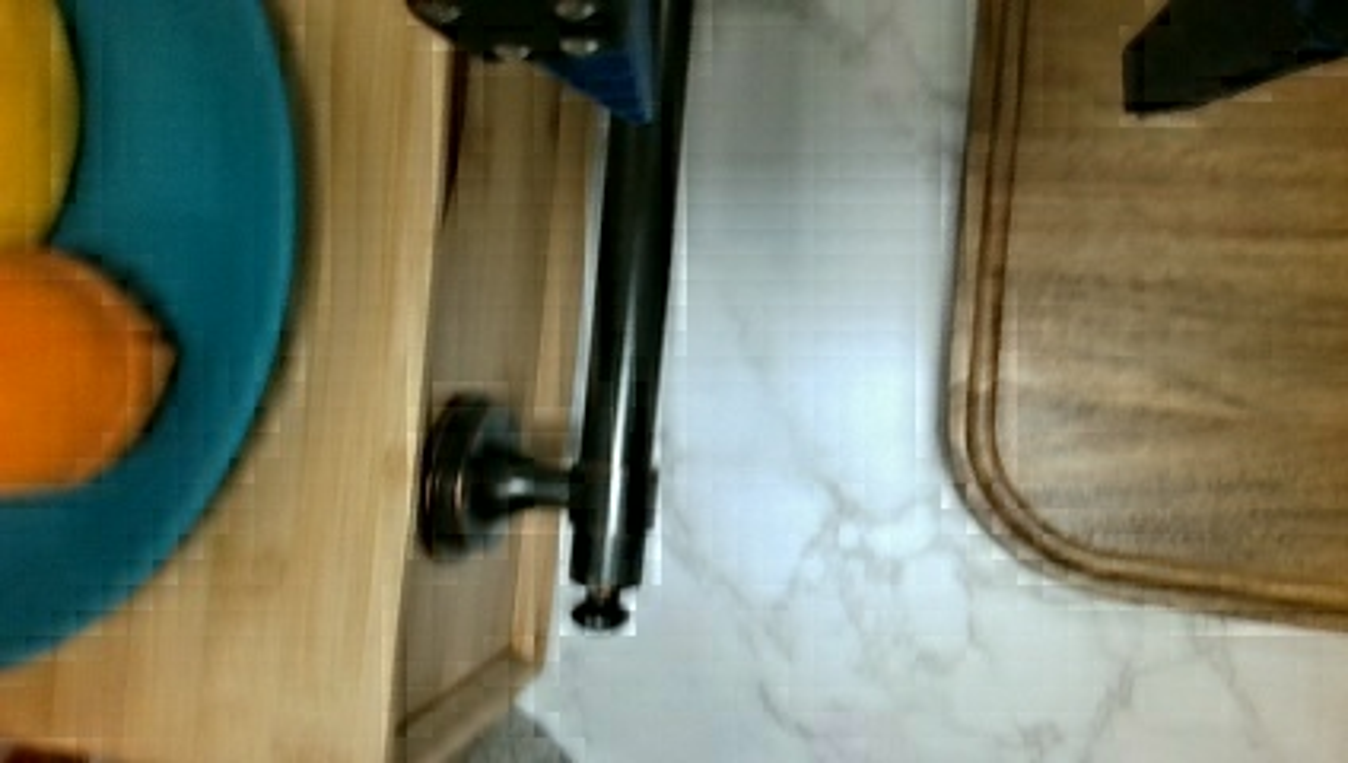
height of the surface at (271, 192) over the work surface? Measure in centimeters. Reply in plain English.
It's 15.1 cm up.

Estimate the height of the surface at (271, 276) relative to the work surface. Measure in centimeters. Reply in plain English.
It's 15.2 cm up.

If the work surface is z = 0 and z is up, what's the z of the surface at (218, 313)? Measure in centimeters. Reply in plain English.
Its height is 14.4 cm.

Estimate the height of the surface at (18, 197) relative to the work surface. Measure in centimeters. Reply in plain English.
It's 16.1 cm up.

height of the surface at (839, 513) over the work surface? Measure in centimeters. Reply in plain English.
Its height is 0.0 cm.

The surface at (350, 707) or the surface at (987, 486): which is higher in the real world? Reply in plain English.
The surface at (350, 707) is higher.

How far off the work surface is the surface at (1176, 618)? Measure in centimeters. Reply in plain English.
Its height is 0.0 cm.

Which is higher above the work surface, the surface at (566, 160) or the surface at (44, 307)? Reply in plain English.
It's the surface at (44, 307).

